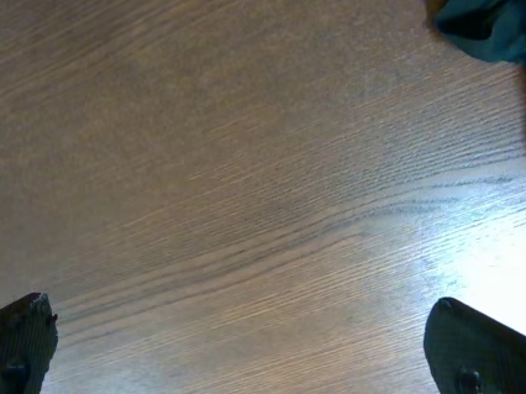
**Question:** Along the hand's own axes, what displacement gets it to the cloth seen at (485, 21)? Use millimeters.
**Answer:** Go 137 mm right, 55 mm up and 167 mm forward.

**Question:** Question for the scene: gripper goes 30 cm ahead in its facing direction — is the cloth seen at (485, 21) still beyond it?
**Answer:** no

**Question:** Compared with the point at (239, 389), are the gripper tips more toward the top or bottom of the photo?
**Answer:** The gripper tips are nearer the top of the photo than the point at (239, 389).

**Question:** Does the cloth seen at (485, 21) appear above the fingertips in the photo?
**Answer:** Yes.

